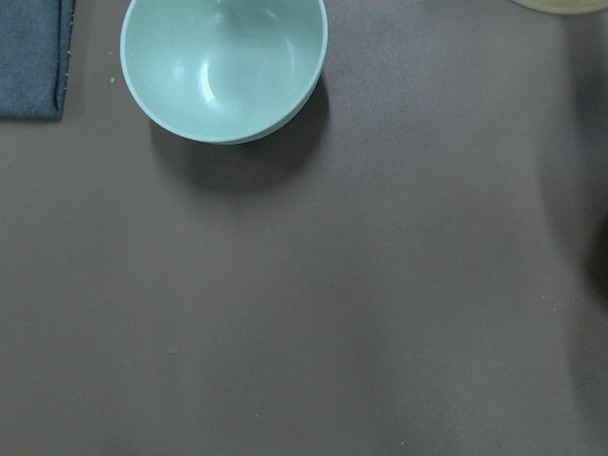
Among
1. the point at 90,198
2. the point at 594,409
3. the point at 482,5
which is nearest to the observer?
the point at 594,409

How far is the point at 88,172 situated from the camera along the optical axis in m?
0.36

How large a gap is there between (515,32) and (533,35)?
0.040 ft

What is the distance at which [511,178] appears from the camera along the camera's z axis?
0.32 m

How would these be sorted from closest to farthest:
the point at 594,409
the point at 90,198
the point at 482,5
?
the point at 594,409, the point at 482,5, the point at 90,198

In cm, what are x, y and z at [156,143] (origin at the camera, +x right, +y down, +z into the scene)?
(-11.1, -6.4, 35.2)

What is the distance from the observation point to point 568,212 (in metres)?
0.31

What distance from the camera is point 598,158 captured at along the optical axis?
12.14 inches

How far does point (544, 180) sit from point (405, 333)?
0.14 meters

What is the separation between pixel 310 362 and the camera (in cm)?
32.3

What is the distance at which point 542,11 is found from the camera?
0.32 metres

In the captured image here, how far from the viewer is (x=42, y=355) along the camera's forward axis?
1.149ft

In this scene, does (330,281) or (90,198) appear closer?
(330,281)

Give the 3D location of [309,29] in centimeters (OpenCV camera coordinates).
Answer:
(0.3, -13.1, 30.9)

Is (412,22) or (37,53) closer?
(412,22)

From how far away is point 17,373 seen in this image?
1.153 ft

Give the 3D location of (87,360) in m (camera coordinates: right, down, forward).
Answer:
(-0.159, 0.098, 0.345)

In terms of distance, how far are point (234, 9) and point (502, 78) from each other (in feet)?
0.64

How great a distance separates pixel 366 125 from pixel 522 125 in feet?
0.34

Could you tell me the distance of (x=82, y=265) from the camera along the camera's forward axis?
352 mm

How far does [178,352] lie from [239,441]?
75 millimetres

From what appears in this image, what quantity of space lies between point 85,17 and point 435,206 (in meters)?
0.31
